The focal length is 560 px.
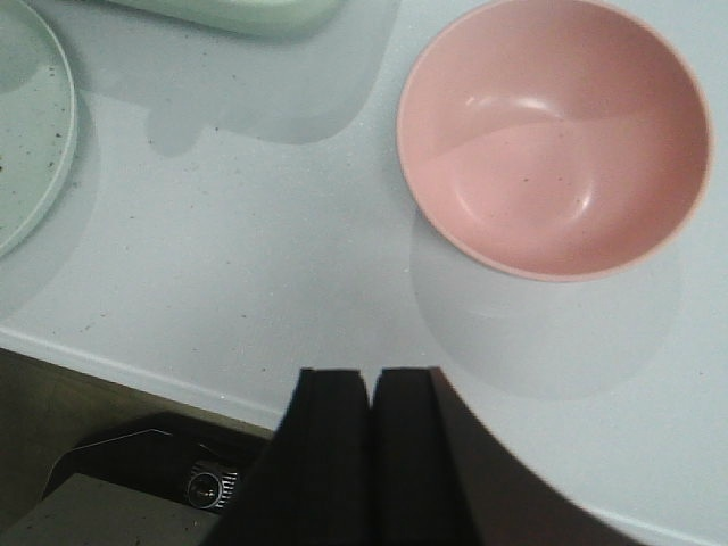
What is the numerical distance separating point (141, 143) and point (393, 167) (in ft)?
0.459

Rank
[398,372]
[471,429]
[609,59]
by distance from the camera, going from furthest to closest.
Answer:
[609,59] → [398,372] → [471,429]

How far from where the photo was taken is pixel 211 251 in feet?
0.973

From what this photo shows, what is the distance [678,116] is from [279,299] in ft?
0.671

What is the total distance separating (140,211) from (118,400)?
2.839 feet

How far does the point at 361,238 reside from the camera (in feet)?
0.969

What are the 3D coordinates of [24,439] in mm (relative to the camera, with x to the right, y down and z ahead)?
(-621, 332, 1044)

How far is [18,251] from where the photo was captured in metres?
0.300

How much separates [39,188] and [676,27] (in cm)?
36.1

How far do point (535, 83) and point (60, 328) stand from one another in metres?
0.274

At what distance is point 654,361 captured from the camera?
0.275 m

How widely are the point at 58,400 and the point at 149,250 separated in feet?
3.033

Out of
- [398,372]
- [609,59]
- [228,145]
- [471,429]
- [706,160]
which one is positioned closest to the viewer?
[471,429]

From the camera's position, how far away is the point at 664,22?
1.043 feet

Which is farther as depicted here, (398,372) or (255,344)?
(255,344)

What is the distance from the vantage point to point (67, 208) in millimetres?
305

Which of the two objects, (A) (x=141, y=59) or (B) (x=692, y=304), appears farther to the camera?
(A) (x=141, y=59)

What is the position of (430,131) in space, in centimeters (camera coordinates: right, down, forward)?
(3.5, -6.4, 27.8)

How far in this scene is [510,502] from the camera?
0.072m

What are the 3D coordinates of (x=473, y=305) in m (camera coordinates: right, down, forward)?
(0.058, 0.023, 0.285)

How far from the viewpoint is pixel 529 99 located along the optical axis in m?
0.294

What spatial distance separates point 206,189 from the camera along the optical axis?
0.305 m

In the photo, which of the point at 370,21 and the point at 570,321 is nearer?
the point at 570,321
